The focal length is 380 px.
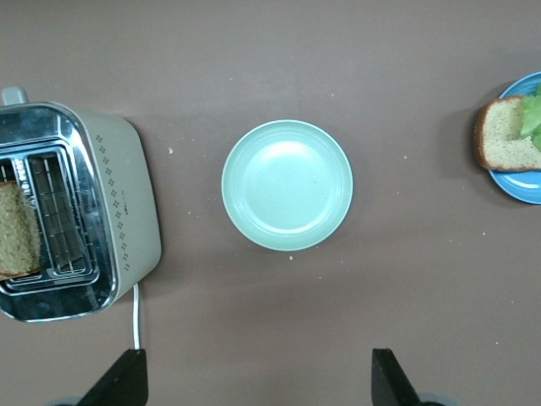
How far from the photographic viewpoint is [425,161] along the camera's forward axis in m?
0.59

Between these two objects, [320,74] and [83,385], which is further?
[83,385]

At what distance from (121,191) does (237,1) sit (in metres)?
0.33

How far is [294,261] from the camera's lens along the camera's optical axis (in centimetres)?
61.8

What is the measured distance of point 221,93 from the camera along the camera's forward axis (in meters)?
0.59

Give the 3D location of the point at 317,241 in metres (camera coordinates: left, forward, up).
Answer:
(-0.074, 0.592, -0.061)

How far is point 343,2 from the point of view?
566 mm

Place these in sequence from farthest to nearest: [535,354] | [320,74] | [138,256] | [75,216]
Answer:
1. [535,354]
2. [320,74]
3. [138,256]
4. [75,216]

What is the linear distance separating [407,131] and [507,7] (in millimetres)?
231

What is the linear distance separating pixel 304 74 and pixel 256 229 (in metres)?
0.25

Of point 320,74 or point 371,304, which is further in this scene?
point 371,304

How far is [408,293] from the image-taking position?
61.7 cm

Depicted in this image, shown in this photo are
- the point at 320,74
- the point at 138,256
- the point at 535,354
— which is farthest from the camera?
the point at 535,354

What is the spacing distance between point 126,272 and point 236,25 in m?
0.39

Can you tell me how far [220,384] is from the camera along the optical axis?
0.65 metres

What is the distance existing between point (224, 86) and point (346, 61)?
189 millimetres

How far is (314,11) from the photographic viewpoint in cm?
56.9

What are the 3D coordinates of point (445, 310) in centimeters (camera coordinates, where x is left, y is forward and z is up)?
(-29.2, 61.9, -18.0)

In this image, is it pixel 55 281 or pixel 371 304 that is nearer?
pixel 55 281

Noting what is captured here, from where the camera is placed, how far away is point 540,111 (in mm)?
515

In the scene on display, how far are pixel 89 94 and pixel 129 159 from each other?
0.15 m

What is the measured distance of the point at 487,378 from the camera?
2.068 feet

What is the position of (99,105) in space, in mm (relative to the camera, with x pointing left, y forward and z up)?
(264, 599, 149)
